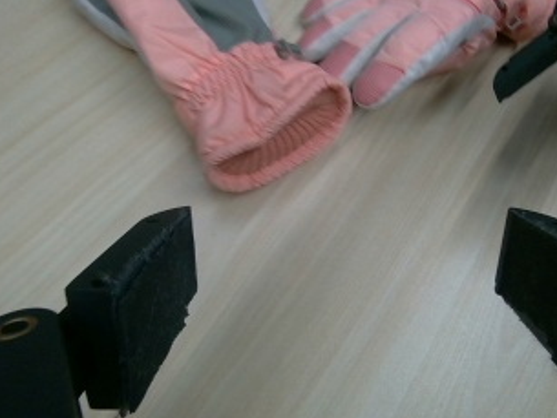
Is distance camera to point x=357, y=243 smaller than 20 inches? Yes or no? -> Yes.
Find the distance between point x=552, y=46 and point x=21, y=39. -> 13.0 inches.
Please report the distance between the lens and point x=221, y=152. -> 7.9 inches.
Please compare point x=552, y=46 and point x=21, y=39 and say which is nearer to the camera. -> Point x=552, y=46.
